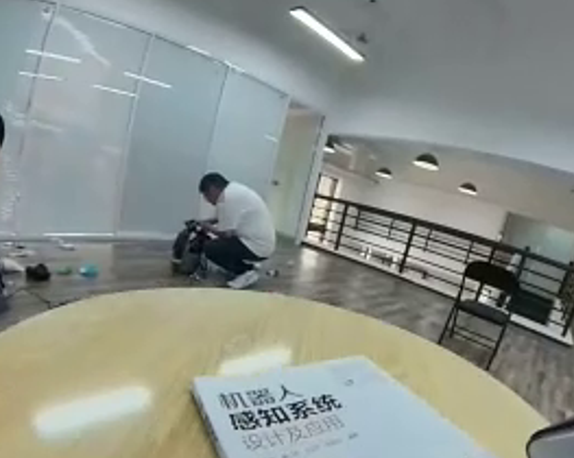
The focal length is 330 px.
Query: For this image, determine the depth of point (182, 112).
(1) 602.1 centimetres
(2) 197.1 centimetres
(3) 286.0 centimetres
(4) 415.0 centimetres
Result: (4) 415.0 centimetres
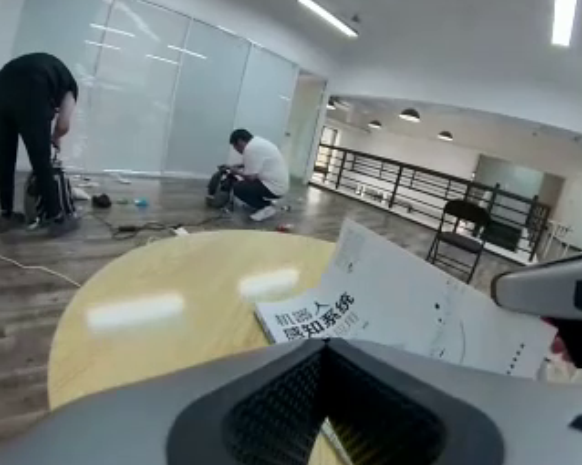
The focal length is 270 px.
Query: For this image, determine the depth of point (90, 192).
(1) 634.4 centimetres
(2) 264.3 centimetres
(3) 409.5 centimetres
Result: (2) 264.3 centimetres
